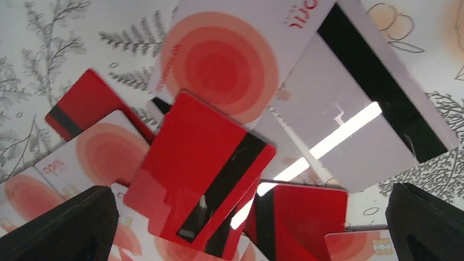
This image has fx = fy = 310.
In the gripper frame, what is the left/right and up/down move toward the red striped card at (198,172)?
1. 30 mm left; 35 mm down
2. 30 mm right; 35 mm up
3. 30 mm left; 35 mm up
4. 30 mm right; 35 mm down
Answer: 1. 30 mm left; 35 mm down
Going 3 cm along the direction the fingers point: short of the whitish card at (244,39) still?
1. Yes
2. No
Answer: 1. Yes
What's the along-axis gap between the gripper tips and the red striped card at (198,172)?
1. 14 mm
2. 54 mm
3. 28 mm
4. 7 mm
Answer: 2. 54 mm
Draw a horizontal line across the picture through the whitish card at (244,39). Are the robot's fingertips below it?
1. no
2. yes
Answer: 2. yes
